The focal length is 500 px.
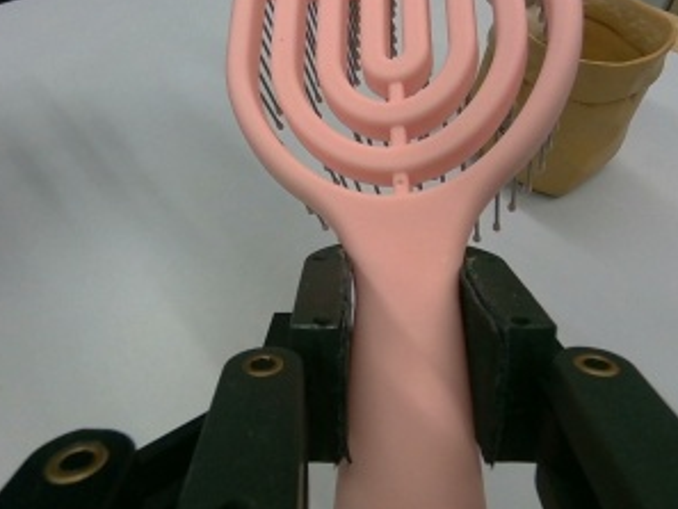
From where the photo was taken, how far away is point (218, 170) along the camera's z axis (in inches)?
11.00

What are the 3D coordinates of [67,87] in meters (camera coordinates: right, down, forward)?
(-0.180, -0.111, 0.335)

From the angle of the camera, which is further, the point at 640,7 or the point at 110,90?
the point at 110,90

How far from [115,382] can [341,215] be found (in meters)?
0.159

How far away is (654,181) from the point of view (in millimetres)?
260

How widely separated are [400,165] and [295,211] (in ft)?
0.577

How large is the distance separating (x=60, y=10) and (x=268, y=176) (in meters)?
0.272

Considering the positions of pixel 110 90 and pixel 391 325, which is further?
pixel 110 90

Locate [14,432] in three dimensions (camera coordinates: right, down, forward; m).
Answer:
(-0.123, 0.068, 0.191)

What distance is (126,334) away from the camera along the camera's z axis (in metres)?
0.217

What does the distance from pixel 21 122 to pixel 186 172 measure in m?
0.122

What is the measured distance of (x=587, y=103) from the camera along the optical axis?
0.209 metres

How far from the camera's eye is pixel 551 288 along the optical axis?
0.221 meters

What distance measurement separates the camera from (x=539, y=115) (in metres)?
0.081

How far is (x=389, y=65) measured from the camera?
3.50 inches

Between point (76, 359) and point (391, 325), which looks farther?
point (76, 359)

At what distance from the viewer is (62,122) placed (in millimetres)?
312
